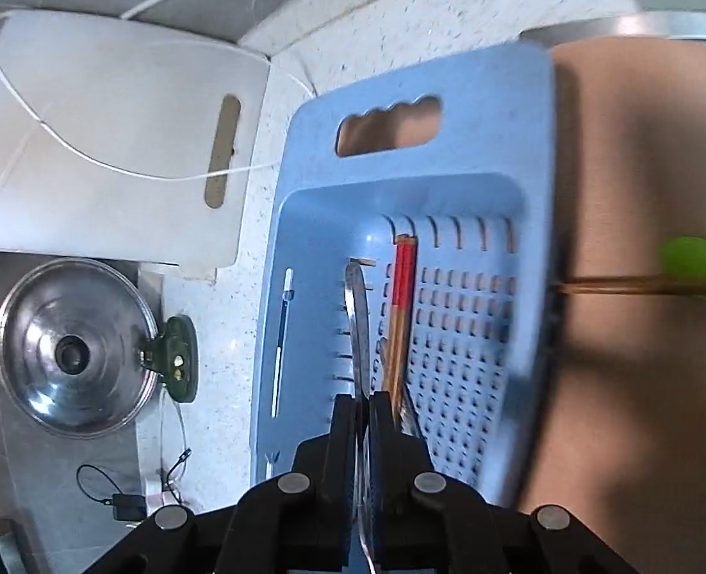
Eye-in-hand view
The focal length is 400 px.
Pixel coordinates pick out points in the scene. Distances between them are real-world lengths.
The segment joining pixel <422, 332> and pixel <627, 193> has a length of 14 cm.
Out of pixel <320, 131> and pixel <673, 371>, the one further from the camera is pixel <320, 131>.
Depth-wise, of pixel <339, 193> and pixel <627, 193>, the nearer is pixel <627, 193>.
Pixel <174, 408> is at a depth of 53 cm.
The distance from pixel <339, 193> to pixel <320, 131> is 4 cm.
